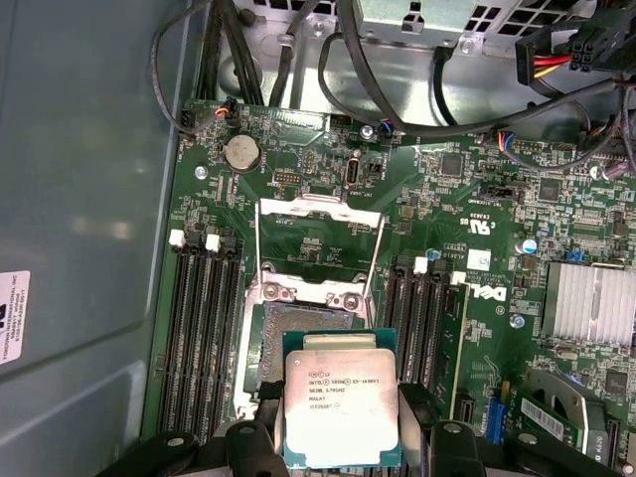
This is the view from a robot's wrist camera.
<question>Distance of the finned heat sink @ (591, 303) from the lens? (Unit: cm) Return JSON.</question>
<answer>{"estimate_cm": 21.5}</answer>
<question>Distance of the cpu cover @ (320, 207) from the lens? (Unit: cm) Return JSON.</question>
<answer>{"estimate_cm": 22.8}</answer>
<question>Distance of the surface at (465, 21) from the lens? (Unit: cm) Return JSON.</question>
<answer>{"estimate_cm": 14.9}</answer>
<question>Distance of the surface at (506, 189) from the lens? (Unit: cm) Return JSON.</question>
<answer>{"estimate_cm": 22.0}</answer>
